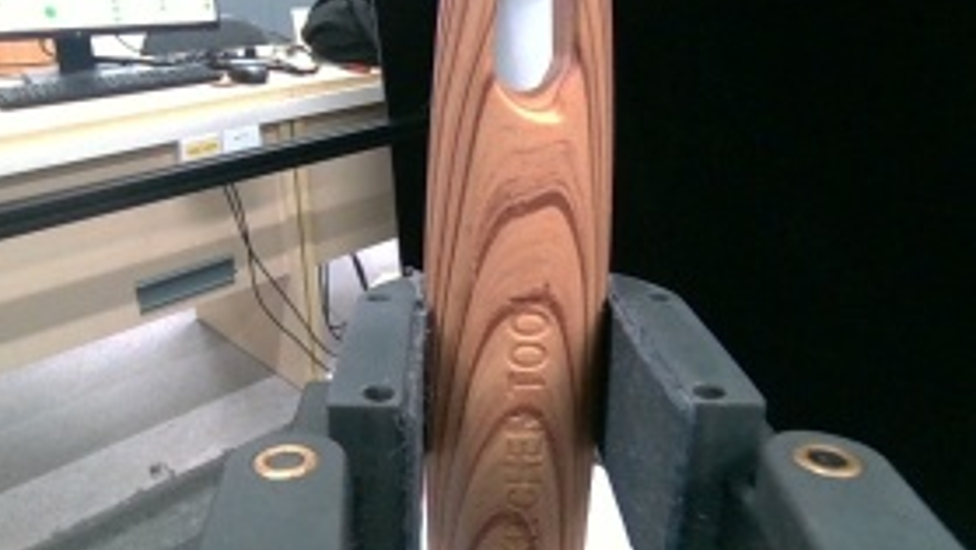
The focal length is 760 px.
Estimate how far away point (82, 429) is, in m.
1.812
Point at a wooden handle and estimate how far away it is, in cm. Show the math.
Position in the image: (519, 148)
Endpoints: (432, 297), (603, 297)
Size in pixels = 603 - 432 = 171 px
True size: about 2.2 cm
Depth = focal length * true size / size in pixels = 760 * 2.2 / 171 = 9.8 cm
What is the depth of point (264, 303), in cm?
178.1
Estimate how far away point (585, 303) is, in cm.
9.6
